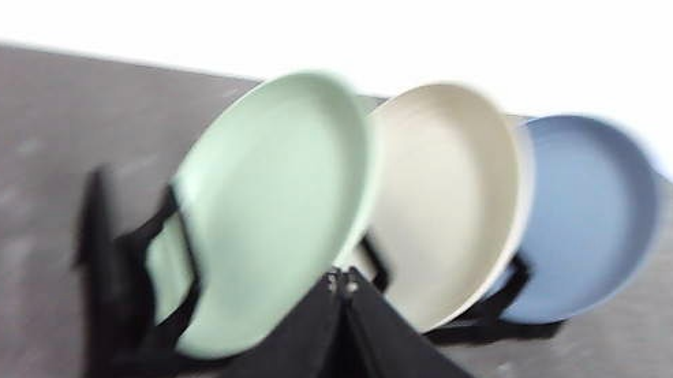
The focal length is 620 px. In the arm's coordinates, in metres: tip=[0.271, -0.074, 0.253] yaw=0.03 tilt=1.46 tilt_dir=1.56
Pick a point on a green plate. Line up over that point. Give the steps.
Green plate: at (279, 205)
Where the gripper would land: below the picture
Error right in the picture ~ 0.002 m
Error up in the picture ~ 0.270 m
Picture right, in the arm's axes = (cos(yaw), sin(yaw)) = (cos(0.03), sin(0.03)) = (1.000, 0.030)
Picture up, in the arm's axes = (-sin(yaw), cos(yaw)) = (-0.030, 1.000)
Move = error right * picture right + error up * picture up = 0.002 * (1.000, 0.030) + 0.270 * (-0.030, 1.000) = (-0.006, 0.270) m
Goal = tip + move = (0.271, -0.074) + (-0.006, 0.270) = (0.265, 0.196) m
Distance to move = sqrt((-0.006)**2 + 0.270**2) = 0.270 m
Lined up before the move (within 0.02 m)? 0.270 >= 0.02, so no
